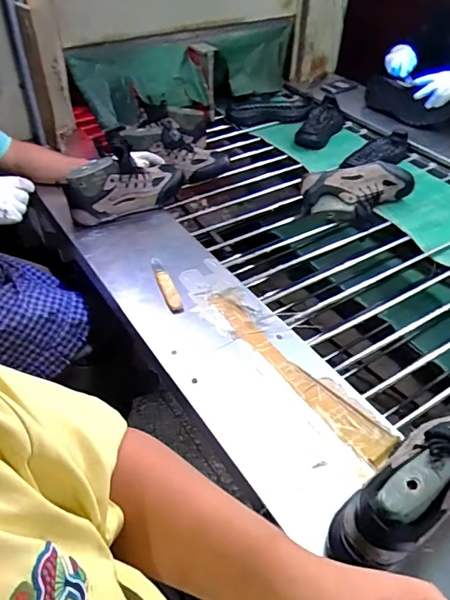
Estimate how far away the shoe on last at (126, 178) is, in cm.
113.3
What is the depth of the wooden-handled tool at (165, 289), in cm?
95.3
